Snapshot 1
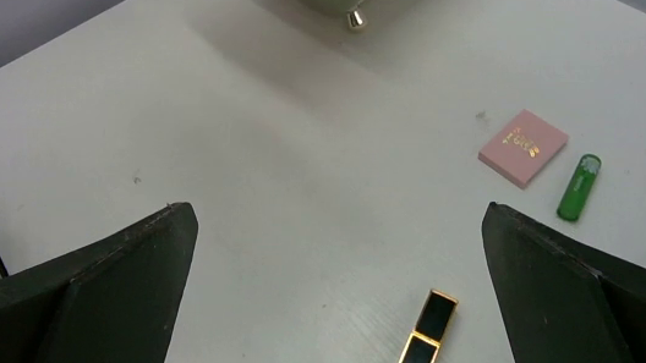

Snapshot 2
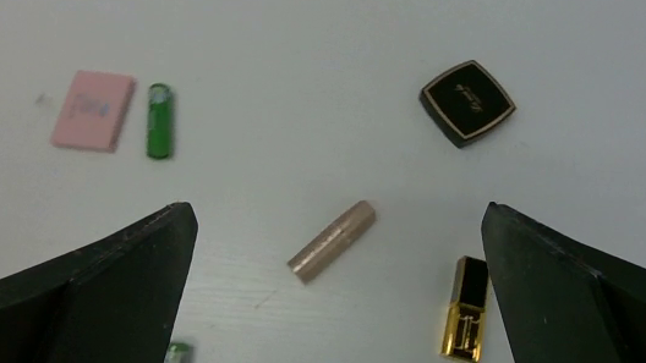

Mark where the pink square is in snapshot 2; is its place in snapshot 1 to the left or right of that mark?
Right
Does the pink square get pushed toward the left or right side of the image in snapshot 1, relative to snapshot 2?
Right
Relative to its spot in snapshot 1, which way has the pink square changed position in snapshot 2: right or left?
Left
